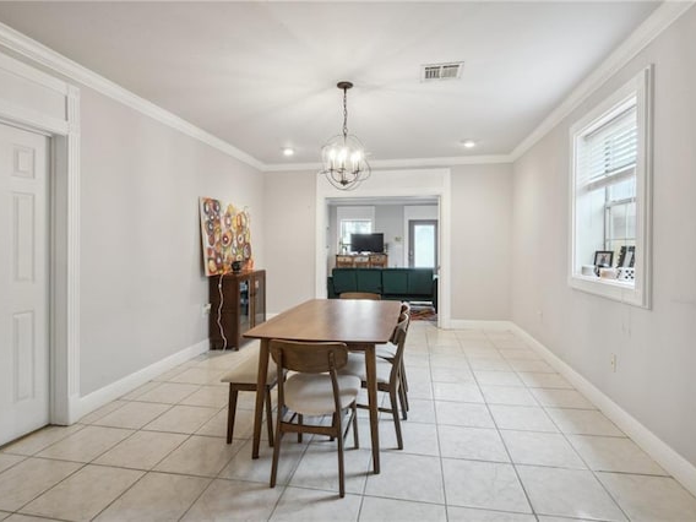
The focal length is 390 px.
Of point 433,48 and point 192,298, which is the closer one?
point 433,48

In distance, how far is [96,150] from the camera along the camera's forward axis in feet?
9.40

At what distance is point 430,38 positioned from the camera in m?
2.42

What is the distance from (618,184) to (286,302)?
4.51 meters

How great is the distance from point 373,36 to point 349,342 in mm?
1847

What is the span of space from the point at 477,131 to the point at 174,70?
3.15m

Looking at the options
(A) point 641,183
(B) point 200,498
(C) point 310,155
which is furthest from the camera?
(C) point 310,155

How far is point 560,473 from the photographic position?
2.12m

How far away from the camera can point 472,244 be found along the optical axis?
5645mm

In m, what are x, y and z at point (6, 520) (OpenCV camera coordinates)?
(-1.54, 1.17, 1.70)

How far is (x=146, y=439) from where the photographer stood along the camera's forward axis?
2.44 meters

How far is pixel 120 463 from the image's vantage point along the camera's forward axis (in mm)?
2160

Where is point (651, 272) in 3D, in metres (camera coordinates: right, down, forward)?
(1.76, 0.07, 2.30)

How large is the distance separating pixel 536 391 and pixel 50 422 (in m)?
3.72

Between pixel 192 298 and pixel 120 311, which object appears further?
pixel 192 298

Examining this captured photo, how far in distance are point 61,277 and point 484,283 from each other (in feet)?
16.3

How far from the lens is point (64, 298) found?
2610 millimetres

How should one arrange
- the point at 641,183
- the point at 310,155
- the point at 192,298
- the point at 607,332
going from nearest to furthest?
the point at 641,183 → the point at 607,332 → the point at 192,298 → the point at 310,155

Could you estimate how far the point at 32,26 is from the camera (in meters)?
2.21

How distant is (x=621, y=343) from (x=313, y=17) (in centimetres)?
286

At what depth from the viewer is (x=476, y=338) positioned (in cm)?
511

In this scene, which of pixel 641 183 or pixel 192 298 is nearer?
pixel 641 183

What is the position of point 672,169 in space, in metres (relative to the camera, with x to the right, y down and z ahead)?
(1.75, -0.49, 2.14)
